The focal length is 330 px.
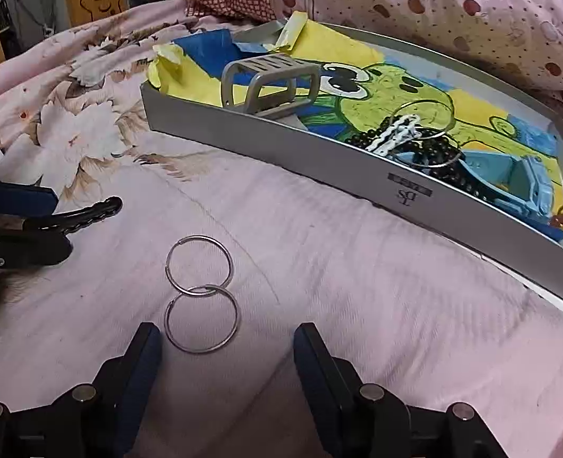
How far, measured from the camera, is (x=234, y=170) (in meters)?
0.179

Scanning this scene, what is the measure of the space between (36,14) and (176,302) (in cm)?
214.7

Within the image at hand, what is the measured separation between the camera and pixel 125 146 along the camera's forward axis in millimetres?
195

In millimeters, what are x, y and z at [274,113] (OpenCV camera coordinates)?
(-3, -75, 203)

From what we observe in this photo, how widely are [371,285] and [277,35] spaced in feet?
1.029

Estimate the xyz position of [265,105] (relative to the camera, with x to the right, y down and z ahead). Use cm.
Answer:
(-0.9, -8.3, 20.6)

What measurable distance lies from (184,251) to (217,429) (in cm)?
7.8

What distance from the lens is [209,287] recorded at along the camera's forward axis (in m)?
0.128

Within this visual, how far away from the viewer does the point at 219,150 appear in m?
0.194

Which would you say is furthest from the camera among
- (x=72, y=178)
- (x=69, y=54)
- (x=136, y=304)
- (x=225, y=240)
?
(x=69, y=54)

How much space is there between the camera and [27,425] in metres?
0.048

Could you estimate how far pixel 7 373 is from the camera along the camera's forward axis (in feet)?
0.283

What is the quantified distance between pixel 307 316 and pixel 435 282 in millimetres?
64

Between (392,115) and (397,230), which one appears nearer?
(397,230)

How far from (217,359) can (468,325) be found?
10.7 cm

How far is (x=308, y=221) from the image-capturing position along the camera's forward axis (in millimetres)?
156

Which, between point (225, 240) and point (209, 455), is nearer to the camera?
point (209, 455)

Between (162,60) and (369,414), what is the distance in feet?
0.790

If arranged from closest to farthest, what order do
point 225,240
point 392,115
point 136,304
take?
point 136,304 < point 225,240 < point 392,115

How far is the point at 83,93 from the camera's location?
254mm

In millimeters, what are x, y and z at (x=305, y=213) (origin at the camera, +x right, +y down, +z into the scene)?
(12, -7, 159)

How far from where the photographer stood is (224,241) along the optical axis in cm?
14.5

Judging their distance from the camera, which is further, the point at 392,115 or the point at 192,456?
the point at 392,115
